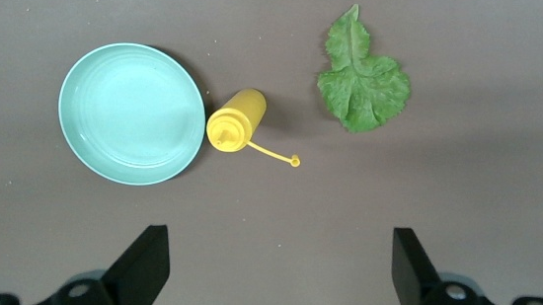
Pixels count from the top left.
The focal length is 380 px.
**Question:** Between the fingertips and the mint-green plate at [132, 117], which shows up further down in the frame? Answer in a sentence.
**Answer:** The fingertips are further down in the frame.

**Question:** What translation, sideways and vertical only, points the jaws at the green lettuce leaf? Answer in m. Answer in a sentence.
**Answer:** The horizontal and vertical correction to target the green lettuce leaf is 0.090 m to the right and 0.028 m up.

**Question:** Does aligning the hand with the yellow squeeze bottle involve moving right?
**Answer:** nope

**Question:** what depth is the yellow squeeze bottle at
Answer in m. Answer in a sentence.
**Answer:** Seen from the camera, the yellow squeeze bottle lies at a depth of 0.386 m.

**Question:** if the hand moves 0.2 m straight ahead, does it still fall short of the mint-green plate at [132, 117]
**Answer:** yep

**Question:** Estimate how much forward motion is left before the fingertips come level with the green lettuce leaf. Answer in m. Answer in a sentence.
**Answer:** Along the gripper's pointing direction, the green lettuce leaf lies ahead of the fingertips by 0.366 m.

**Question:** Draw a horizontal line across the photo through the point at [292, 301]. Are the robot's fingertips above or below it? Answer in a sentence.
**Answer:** In the photo, the robot's fingertips are above the point at [292, 301].

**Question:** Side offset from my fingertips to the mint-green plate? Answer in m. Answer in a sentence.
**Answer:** To be in line with the mint-green plate, the fingertips should slide 0.235 m to the left.

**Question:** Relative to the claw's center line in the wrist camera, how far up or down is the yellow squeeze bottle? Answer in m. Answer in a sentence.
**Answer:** According to the wrist camera, the yellow squeeze bottle sits relative to the claw's center line at 0.003 m up.

